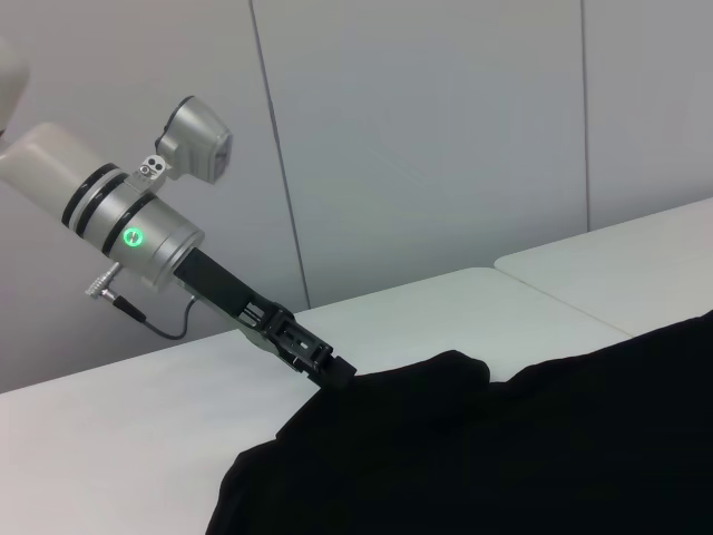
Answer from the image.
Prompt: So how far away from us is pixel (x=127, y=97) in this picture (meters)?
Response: Approximately 0.734 m.

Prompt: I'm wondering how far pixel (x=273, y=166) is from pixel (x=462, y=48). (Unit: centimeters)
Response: Approximately 25.8 cm.

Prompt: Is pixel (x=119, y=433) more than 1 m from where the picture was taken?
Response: No.

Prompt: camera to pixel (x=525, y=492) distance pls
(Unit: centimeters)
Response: Approximately 41.0 cm.

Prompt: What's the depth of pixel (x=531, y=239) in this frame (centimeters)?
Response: Approximately 89.0 cm.

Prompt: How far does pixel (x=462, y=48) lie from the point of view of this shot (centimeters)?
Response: Approximately 78.5 cm.

